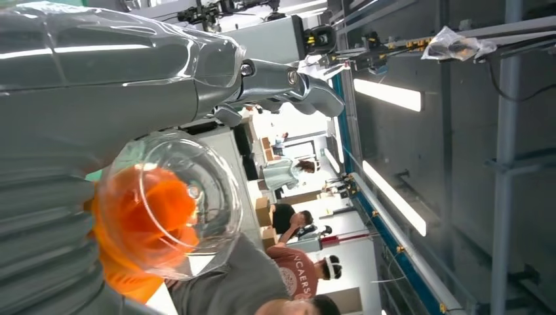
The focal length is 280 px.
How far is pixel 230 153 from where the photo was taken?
2.600m

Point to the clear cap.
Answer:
[170,203]
